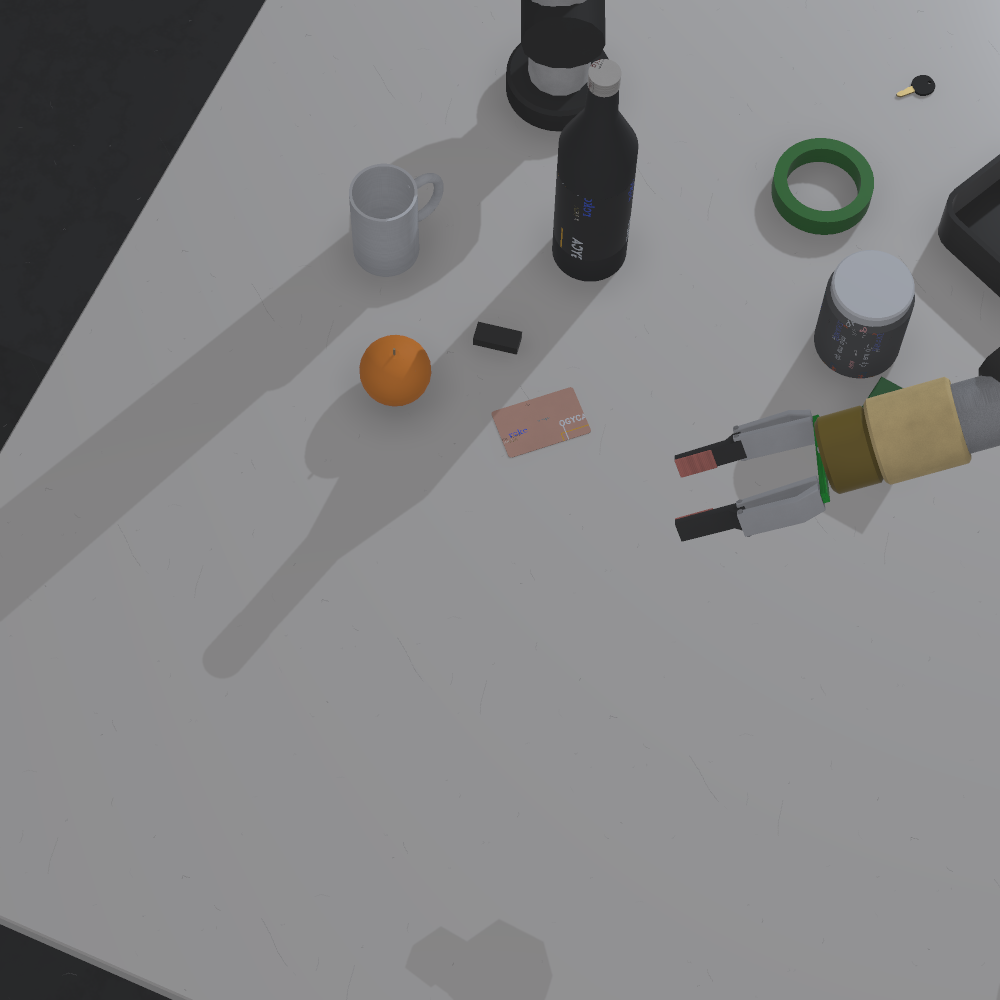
Estimate the distance that separates the key seen at <919, 87> and the bottle seen at <595, 182>. Reply in plain English.
=> About 46 cm apart.
Is the gap between the camera and the bottle seen at <595, 182> smaller than 99 cm? Yes or no?
=> No
Please tell me the depth of point <809, 291> as seen from the camera. Reply in plain English.
=> The depth is 242 cm.
Distance between point <809, 291> and the jar seen at <864, 314> please
Reply in plain English.
=> Around 15 cm.
From where this photo was taken, how far away is the jar seen at <864, 314>? Reply in plain English.
=> Approximately 227 cm.
